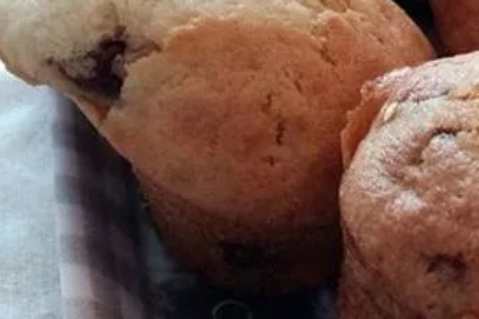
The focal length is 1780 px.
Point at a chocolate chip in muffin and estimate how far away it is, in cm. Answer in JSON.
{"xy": [100, 68], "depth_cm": 30.3}
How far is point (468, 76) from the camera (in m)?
0.30
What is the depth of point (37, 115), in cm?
37.2
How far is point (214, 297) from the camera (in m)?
0.33
